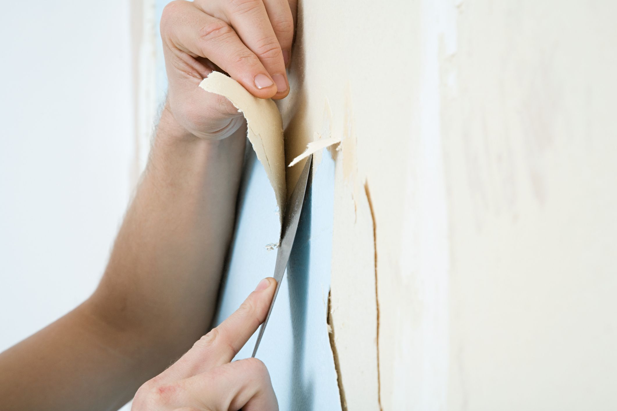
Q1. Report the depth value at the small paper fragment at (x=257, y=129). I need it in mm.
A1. 314

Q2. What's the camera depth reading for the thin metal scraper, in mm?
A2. 320

